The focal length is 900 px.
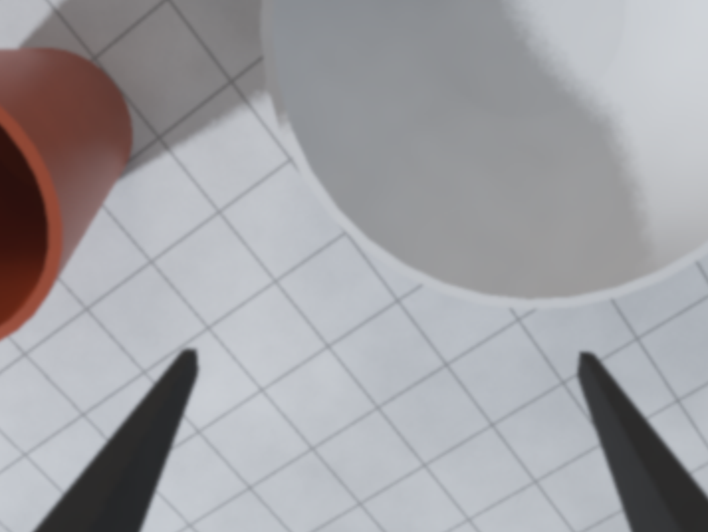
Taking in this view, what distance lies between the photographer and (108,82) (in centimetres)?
28.1

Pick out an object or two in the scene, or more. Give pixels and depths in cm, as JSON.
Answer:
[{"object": "bowl", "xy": [554, 60], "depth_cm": 27.6}]

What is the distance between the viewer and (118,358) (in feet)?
1.050

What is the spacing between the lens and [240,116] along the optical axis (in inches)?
11.39

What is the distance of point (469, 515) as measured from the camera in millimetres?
337
